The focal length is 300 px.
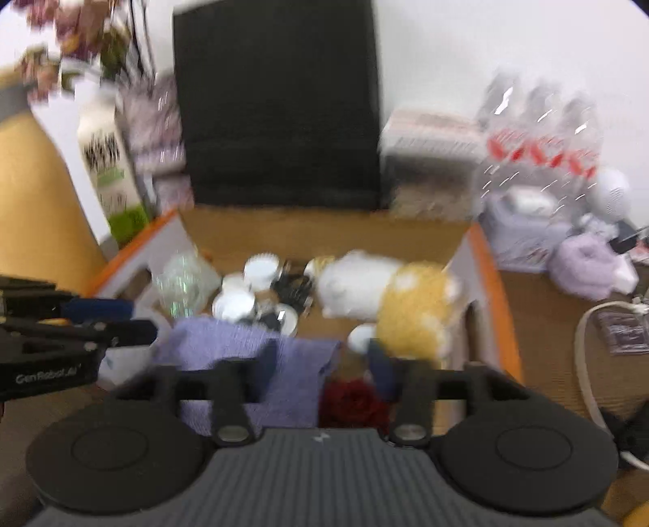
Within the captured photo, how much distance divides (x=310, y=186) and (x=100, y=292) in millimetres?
258

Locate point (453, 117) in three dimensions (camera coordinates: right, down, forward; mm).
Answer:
(153, -185, 304)

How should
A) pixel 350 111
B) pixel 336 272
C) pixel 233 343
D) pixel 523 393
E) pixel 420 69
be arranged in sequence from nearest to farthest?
pixel 523 393 < pixel 233 343 < pixel 336 272 < pixel 350 111 < pixel 420 69

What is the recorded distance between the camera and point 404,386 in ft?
0.25

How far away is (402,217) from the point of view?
27.3 centimetres

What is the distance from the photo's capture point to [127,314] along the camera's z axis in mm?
172

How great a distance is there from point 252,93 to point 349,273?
232mm

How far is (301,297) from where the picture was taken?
27.8cm

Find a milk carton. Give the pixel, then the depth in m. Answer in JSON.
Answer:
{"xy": [110, 170], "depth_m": 0.357}

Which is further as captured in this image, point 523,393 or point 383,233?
point 383,233

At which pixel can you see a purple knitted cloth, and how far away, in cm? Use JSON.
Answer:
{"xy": [243, 345], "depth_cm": 21.6}

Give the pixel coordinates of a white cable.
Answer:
(584,365)

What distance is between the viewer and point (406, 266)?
23.8cm

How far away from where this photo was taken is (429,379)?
81 mm

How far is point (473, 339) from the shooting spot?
197 millimetres

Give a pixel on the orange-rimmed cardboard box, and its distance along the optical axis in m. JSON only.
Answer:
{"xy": [483, 260], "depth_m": 0.218}

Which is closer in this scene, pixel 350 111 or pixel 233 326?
pixel 233 326

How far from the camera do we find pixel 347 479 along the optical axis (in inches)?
1.71

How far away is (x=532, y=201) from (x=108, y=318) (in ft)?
1.32

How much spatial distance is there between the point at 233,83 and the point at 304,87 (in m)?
0.09

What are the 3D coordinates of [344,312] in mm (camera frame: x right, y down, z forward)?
(16, 33, 250)
